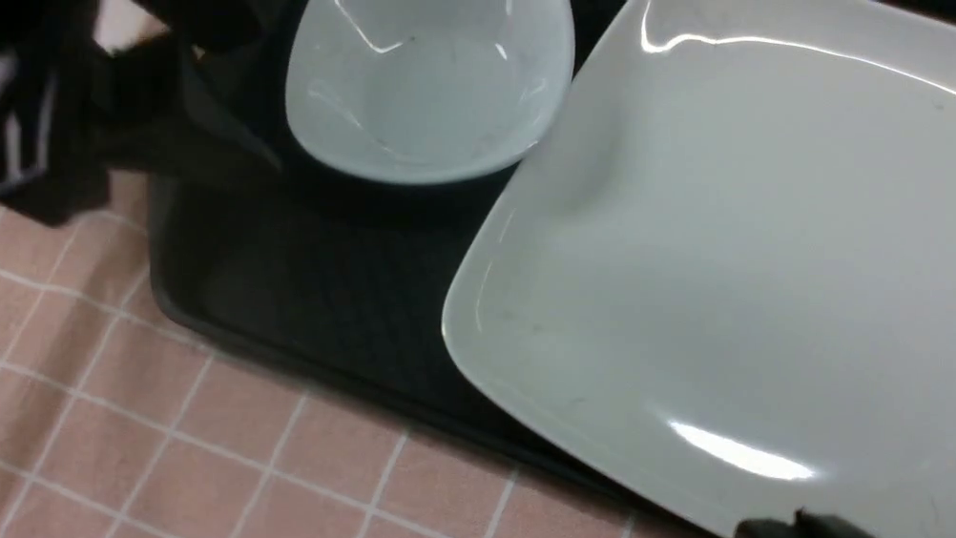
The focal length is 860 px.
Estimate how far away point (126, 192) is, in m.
0.41
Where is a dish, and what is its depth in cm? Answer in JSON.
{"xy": [429, 79], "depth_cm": 41.2}
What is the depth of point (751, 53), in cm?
38.4
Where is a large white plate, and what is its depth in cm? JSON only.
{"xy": [756, 308], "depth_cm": 34.8}
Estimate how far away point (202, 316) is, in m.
0.38
